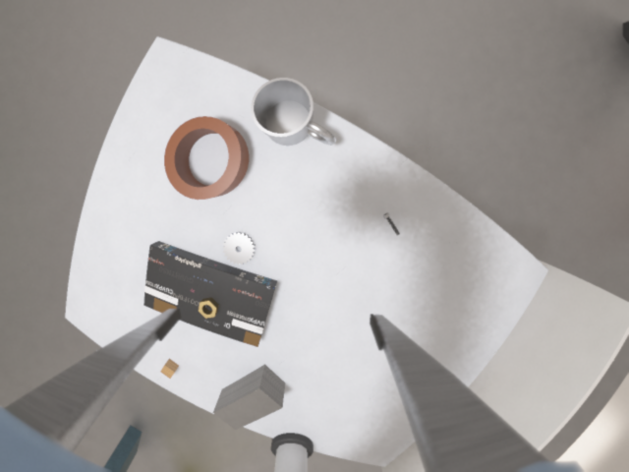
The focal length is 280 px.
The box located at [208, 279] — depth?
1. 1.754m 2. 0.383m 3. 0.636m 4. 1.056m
2
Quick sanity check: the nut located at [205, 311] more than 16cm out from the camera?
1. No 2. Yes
2
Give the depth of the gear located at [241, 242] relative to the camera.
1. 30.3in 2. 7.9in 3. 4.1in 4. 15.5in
4
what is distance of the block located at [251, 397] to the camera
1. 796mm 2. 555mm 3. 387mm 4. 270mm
3
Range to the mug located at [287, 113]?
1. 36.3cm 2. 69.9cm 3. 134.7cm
1
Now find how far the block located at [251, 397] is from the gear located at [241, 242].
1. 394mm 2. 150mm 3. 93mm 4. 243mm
4
